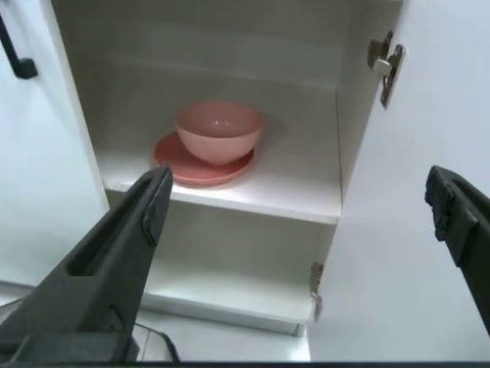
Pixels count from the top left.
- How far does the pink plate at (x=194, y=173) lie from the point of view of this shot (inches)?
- Looks like 20.6 in.
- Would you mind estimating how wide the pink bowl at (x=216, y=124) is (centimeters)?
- Somewhere near 13.6 cm.
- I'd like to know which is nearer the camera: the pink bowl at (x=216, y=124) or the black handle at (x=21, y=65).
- The black handle, it seems.
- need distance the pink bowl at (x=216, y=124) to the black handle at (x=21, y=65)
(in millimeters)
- Just about 292 mm.
